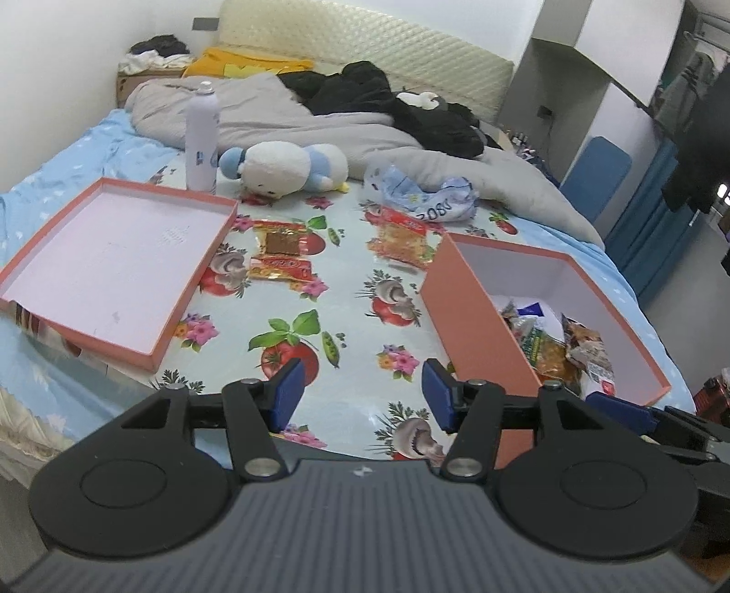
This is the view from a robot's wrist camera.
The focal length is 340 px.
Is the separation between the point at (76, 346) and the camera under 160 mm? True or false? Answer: False
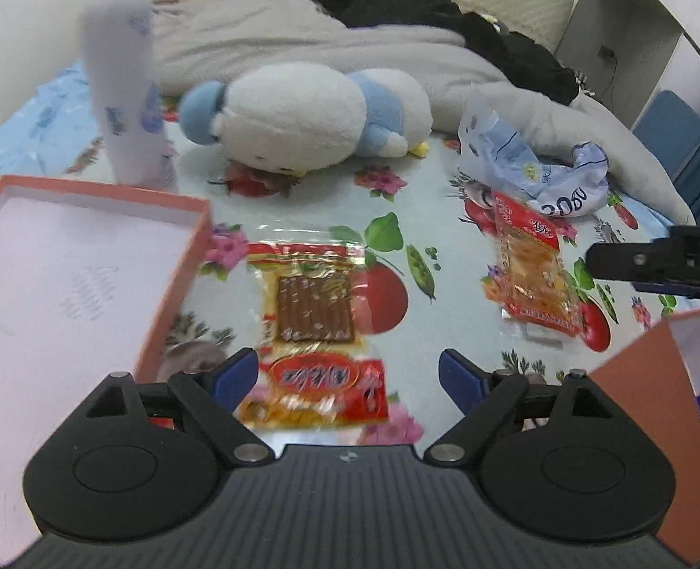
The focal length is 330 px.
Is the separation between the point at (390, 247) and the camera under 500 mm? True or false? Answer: True
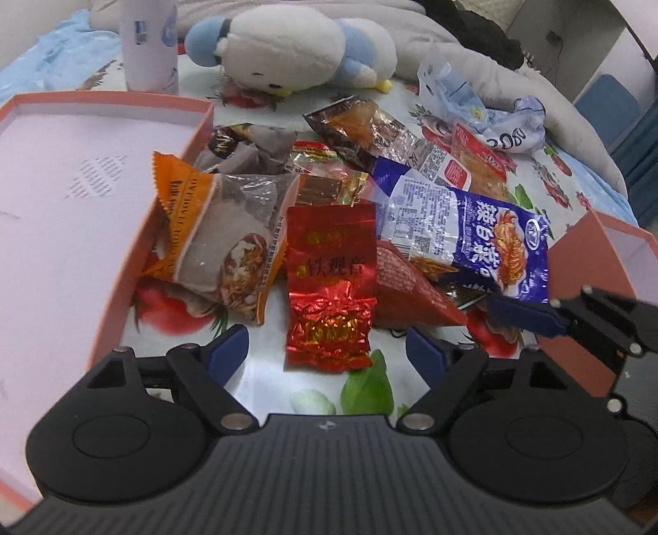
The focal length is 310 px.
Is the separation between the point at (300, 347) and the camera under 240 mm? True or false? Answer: True
